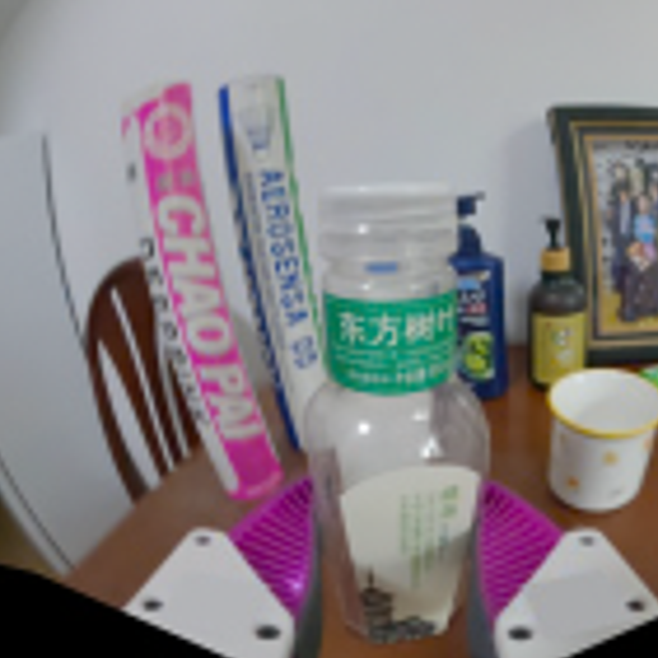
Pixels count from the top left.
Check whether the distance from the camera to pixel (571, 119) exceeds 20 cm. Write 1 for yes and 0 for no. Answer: 1
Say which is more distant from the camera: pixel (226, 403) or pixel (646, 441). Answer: Pixel (226, 403).
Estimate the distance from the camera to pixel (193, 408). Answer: 35 cm from the camera.
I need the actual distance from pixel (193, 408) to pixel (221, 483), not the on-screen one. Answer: Just about 11 cm.
